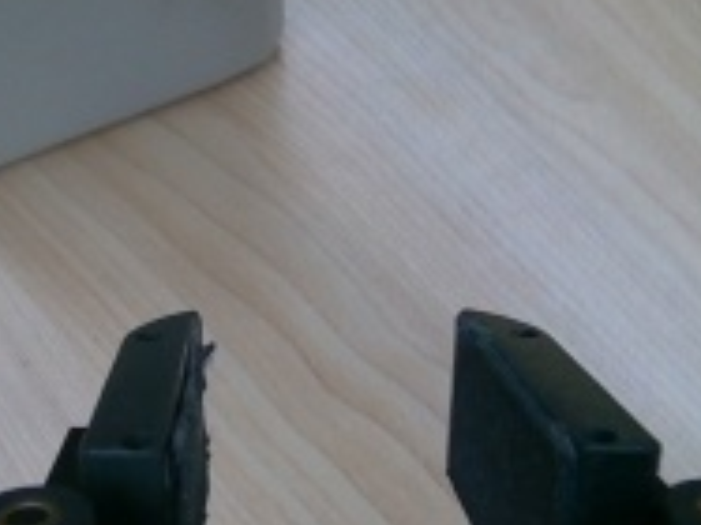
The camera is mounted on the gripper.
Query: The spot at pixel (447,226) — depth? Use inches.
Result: 10.3 in.
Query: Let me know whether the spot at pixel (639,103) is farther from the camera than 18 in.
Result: No.
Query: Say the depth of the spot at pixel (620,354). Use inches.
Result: 10.0 in.
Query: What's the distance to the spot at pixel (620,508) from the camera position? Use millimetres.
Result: 73 mm.
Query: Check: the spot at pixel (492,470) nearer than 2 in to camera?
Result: No.
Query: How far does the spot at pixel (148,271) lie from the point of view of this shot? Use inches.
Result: 10.1 in.
